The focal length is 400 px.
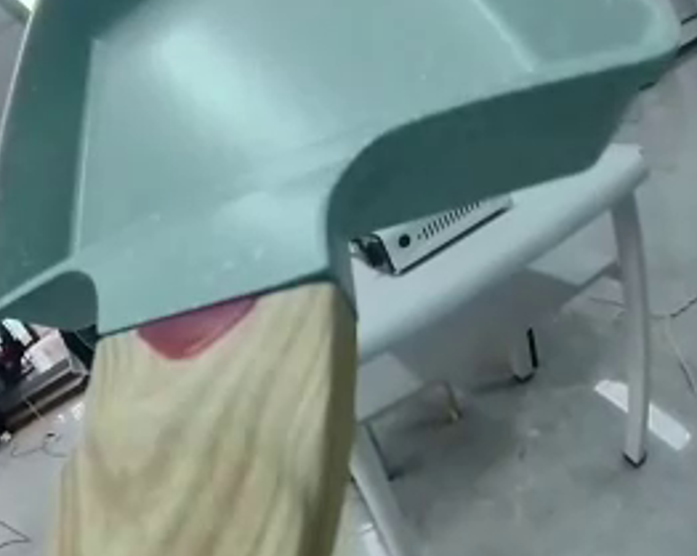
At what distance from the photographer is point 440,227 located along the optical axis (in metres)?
0.751

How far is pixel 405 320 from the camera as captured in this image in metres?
0.640

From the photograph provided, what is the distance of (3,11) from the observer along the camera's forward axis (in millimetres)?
1810

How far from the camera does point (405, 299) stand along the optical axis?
679mm

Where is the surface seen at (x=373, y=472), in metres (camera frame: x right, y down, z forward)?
(0.069, 0.370, 0.769)

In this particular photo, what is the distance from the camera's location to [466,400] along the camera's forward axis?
163.1 centimetres

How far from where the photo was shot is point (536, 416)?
1.450 metres

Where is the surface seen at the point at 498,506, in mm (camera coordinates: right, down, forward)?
(496, 642, 1168)

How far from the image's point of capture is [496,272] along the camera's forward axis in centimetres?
67.8

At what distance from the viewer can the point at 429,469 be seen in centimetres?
137.9

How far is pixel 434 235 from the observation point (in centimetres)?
74.9
